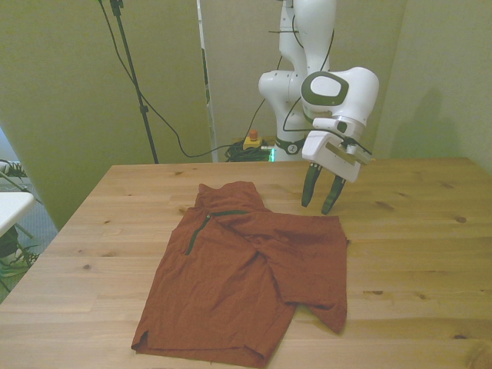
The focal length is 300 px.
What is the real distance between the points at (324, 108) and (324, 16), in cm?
23.3
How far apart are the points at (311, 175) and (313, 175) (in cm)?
0.4
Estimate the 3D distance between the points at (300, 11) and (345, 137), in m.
0.34
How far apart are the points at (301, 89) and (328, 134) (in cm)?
14.7
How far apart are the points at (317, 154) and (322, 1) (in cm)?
38.1
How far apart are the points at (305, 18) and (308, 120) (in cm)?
25.3
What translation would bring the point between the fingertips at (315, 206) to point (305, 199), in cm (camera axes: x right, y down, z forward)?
-3.1, -1.8, -3.2
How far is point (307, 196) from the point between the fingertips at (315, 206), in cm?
5.1
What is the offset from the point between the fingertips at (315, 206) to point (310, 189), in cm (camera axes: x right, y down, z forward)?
-2.1, -4.2, -3.9
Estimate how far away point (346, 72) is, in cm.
70.5
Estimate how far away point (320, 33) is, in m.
0.77
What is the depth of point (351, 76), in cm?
69.6
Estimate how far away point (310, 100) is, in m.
0.71
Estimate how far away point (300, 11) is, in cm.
73.9
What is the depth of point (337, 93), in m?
0.68
